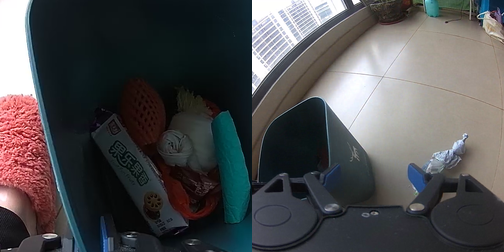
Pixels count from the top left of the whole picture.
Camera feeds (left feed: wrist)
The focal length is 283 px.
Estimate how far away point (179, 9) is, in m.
0.226
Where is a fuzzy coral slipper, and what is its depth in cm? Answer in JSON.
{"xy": [11, 160], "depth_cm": 35.1}
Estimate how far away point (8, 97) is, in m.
0.414
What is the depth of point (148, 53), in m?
0.294
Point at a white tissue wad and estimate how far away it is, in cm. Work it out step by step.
Position in the image: (186, 143)
Edge pixels: (169, 165), (180, 132)
Size in pixels = √((180 - 169)² + (165 - 132)²) = 35 px
Physical size ≈ 4.5 cm
Depth = focal length · physical size / size in pixels = 283 · 4.5 / 35 = 36.4 cm
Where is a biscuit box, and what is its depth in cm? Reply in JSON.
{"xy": [136, 171], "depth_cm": 35.6}
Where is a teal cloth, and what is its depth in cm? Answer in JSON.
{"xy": [231, 163], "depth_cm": 30.6}
